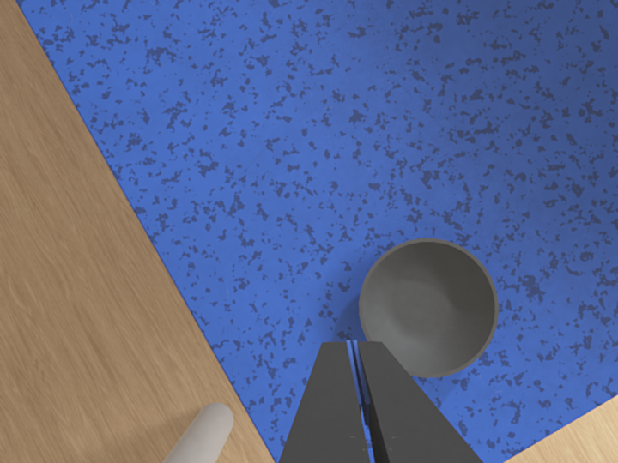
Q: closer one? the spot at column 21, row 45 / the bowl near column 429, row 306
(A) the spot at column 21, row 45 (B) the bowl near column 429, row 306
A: B
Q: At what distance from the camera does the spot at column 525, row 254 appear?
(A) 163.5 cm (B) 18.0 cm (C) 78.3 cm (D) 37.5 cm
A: D
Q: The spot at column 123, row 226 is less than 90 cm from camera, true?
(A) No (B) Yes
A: A
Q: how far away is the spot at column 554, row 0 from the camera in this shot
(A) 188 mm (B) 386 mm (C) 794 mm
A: B
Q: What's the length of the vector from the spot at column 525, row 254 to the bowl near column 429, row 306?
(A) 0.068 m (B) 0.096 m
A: B
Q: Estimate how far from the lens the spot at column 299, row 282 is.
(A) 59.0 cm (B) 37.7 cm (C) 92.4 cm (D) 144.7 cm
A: B
